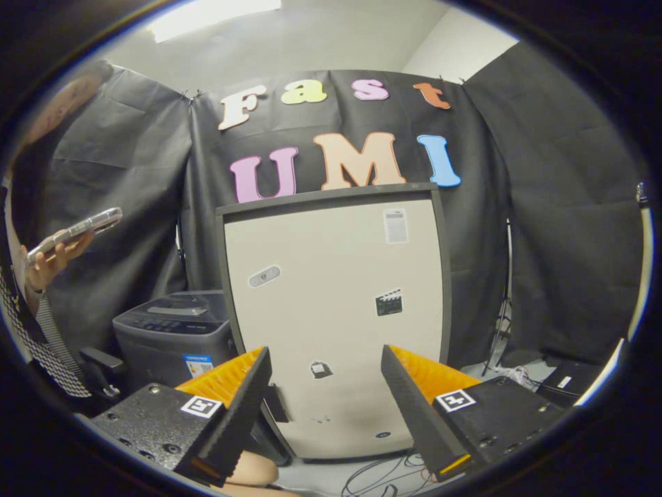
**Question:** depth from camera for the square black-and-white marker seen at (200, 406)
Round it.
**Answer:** about 0.06 metres

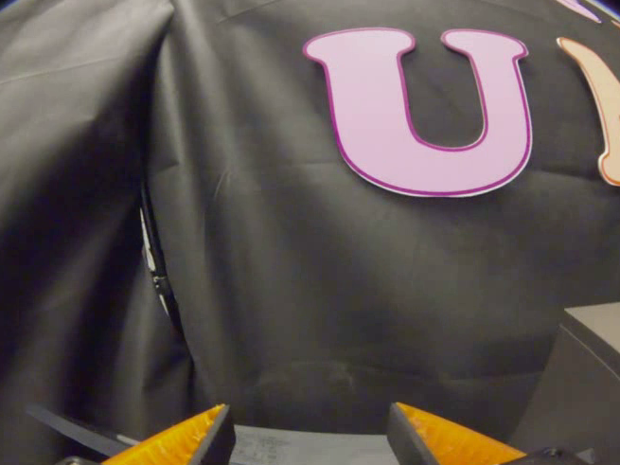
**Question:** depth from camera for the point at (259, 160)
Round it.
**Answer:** about 0.32 metres

